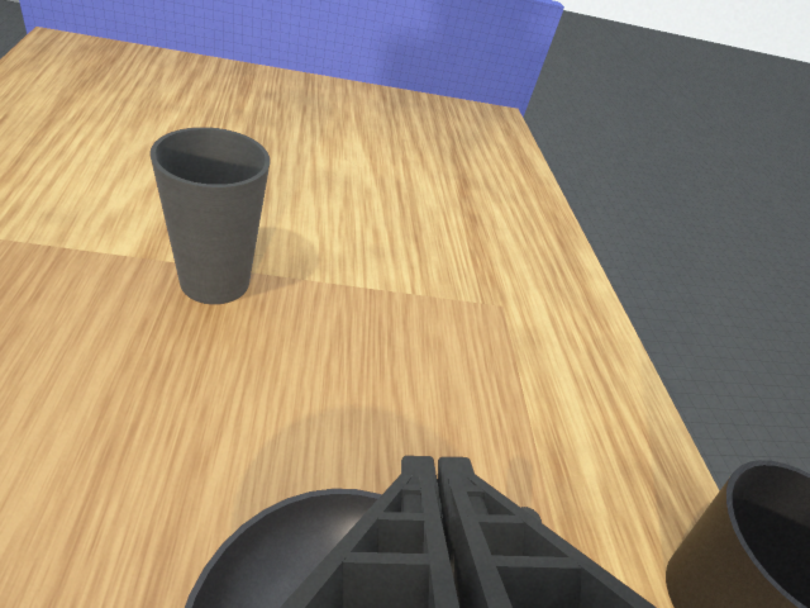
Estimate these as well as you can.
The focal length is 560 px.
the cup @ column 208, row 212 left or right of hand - left
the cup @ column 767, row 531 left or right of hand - right
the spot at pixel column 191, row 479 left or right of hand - left
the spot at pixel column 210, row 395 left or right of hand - left
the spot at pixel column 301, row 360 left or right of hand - left
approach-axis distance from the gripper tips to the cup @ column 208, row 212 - 209 mm
